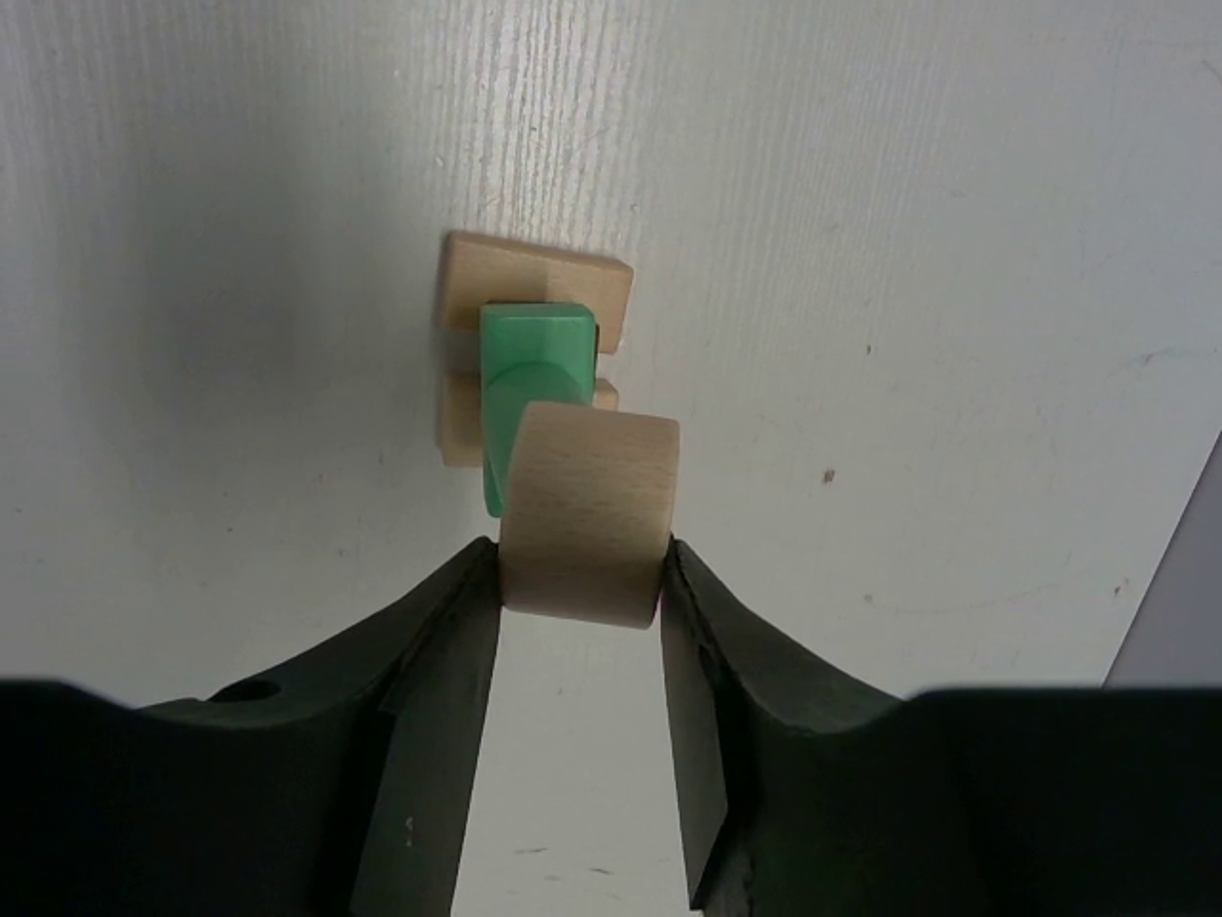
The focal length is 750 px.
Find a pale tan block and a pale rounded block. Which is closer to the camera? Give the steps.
Pale tan block: at (485, 268), depth ≈ 23.4 cm
Pale rounded block: at (592, 472), depth ≈ 13.5 cm
Compare the depths: 13.5 < 23.4
Closer: pale rounded block
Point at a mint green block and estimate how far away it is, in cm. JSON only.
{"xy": [537, 344], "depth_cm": 20.2}
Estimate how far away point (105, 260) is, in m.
0.218
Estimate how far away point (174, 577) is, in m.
0.262
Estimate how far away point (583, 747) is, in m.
0.344
